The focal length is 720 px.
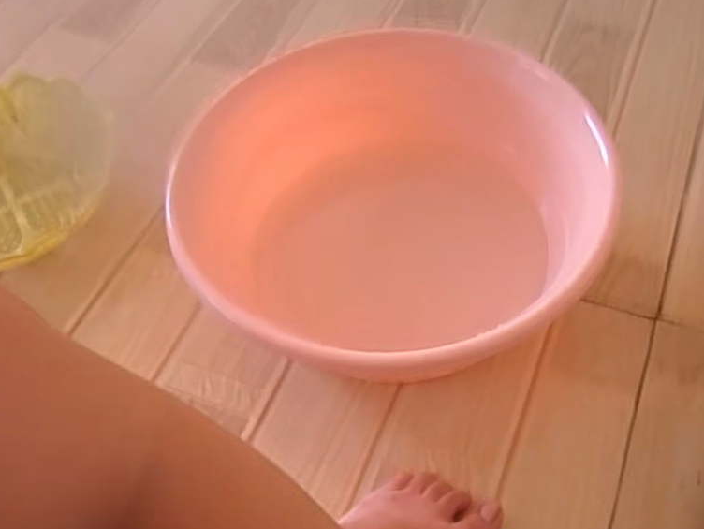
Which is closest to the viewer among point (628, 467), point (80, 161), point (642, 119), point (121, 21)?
point (628, 467)

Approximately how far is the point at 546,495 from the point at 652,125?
1.382 feet

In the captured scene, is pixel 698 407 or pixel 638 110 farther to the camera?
pixel 638 110

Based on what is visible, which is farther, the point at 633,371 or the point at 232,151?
the point at 232,151

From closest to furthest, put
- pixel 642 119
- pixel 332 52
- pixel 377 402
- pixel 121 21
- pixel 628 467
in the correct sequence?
1. pixel 628 467
2. pixel 377 402
3. pixel 332 52
4. pixel 642 119
5. pixel 121 21

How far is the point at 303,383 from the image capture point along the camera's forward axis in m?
0.641

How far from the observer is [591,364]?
591 mm

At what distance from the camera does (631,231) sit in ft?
2.182

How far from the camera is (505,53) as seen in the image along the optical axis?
637 mm

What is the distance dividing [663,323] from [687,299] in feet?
0.108

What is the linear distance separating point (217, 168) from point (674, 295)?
448mm

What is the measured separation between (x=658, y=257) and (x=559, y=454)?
219 millimetres

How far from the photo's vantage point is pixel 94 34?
0.996 m

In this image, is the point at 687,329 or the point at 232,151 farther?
the point at 232,151

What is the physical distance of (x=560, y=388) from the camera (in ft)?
1.902

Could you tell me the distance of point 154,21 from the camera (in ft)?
3.195

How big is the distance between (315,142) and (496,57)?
19.1 cm

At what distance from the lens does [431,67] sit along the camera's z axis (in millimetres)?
672

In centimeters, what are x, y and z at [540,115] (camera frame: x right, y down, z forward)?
(16.9, -13.3, 63.9)

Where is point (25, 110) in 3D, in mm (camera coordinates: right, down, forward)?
(-369, -174, 858)

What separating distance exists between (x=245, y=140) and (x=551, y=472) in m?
0.419

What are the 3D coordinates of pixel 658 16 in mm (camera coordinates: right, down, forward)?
(361, -292, 834)

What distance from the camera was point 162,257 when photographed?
76.4 cm
